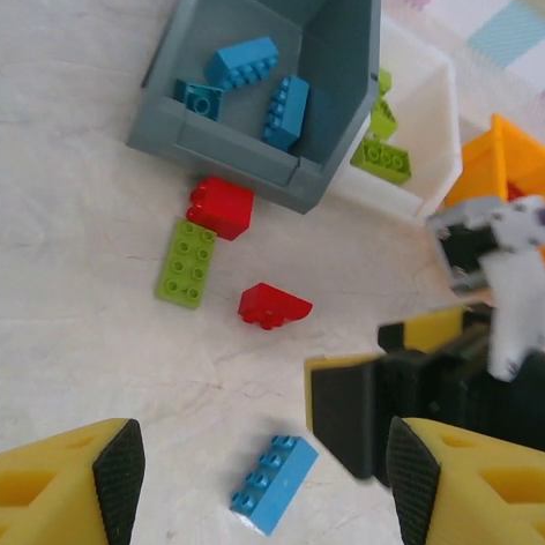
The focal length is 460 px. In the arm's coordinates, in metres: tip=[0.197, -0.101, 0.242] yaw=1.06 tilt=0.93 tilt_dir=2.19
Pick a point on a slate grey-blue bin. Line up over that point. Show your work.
Slate grey-blue bin: at (323, 34)
Where the gripper would land: (82, 441)
Error right in the image ≈ 0.166 m
Error up in the image ≈ 0.367 m
Image right, in the arm's axes = (cos(yaw), sin(yaw)) = (cos(1.06), sin(1.06)) = (0.489, 0.872)
Image up, in the arm's axes = (-sin(yaw), cos(yaw)) = (-0.872, 0.489)
Move = error right · image right + error up · image up = 0.166 · (0.489, 0.872) + 0.367 · (-0.872, 0.489) = (-0.239, 0.324) m
New position = tip + move = (0.197, -0.101) + (-0.239, 0.324) = (-0.042, 0.223) m
Distance to move = √((-0.239)² + 0.324²) = 0.403 m
Already lined up (within 0.02 m)? 0.403 ≥ 0.02, so no
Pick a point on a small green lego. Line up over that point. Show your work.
Small green lego: at (183, 276)
Where the gripper would land: (82, 441)
Error right in the image ≈ 0.055 m
Error up in the image ≈ 0.113 m
Image right, in the arm's axes = (cos(yaw), sin(yaw)) = (cos(1.06), sin(1.06)) = (0.489, 0.872)
Image up, in the arm's axes = (-sin(yaw), cos(yaw)) = (-0.872, 0.489)
Move = error right · image right + error up · image up = 0.055 · (0.489, 0.872) + 0.113 · (-0.872, 0.489) = (-0.072, 0.103) m
New position = tip + move = (0.197, -0.101) + (-0.072, 0.103) = (0.125, 0.002) m
Distance to move = √((-0.072)² + 0.103²) = 0.126 m
Already lined up (within 0.02 m)? 0.126 ≥ 0.02, so no
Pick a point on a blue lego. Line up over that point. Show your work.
Blue lego: at (273, 484)
Where the gripper would land: (82, 441)
Error right in the image ≈ 0.117 m
Error up in the image ≈ -0.027 m
Image right, in the arm's axes = (cos(yaw), sin(yaw)) = (cos(1.06), sin(1.06)) = (0.489, 0.872)
Image up, in the arm's axes = (-sin(yaw), cos(yaw)) = (-0.872, 0.489)
Move = error right · image right + error up · image up = 0.117 · (0.489, 0.872) + (-0.027) · (-0.872, 0.489) = (0.081, 0.089) m
New position = tip + move = (0.197, -0.101) + (0.081, 0.089) = (0.278, -0.012) m
Distance to move = √(0.081² + 0.089²) = 0.120 m
Already lined up (within 0.02 m)? 0.120 ≥ 0.02, so no
